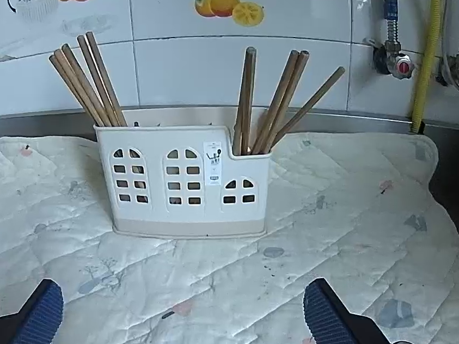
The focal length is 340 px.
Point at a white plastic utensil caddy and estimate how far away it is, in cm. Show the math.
Location: (174, 182)
Edges: (106, 182), (267, 181)
Size in pixels = sqrt((267 - 106)^2 + (182 - 181)^2) = 161 px
Real size ≈ 18.7 cm
Distance from the camera = focal length * real size / size in pixels = 340 * 18.7 / 161 = 39.5 cm
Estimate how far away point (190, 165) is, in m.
0.359
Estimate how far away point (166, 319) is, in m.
0.298
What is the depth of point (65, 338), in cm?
27.9
